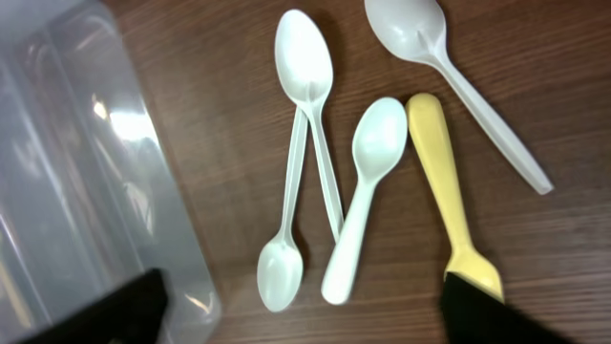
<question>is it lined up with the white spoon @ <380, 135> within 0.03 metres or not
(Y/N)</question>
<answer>N</answer>
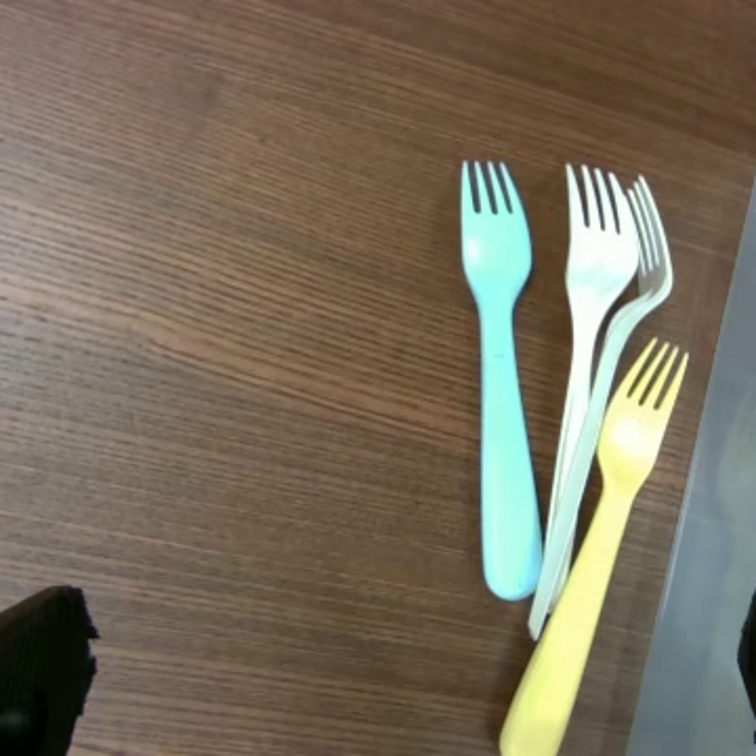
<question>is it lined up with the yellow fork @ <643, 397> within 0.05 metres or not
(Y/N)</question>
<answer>N</answer>
